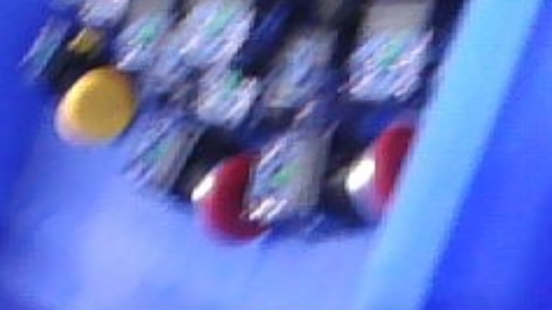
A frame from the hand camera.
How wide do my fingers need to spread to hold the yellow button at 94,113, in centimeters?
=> 4.0 cm.
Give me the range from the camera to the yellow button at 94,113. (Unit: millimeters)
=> 573 mm.
